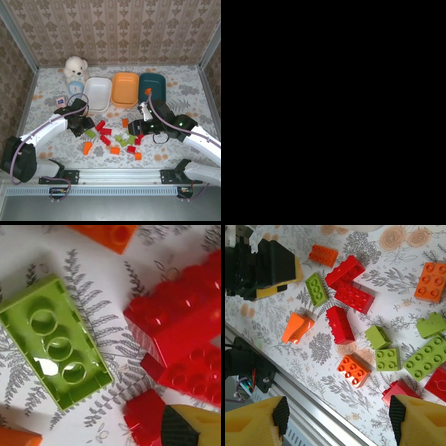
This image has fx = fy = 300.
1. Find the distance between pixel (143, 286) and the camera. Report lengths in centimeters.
about 15.7 cm
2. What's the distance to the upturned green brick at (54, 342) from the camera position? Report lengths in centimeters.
about 14.1 cm
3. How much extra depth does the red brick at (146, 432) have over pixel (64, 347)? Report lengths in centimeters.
about 2.3 cm
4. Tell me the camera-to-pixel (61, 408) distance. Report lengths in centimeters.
about 15.1 cm
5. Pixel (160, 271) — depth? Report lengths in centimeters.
about 15.6 cm
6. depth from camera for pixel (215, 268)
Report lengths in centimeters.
about 14.9 cm
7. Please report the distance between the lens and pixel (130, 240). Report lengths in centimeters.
about 14.3 cm
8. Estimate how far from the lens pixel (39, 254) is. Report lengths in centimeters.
about 12.9 cm
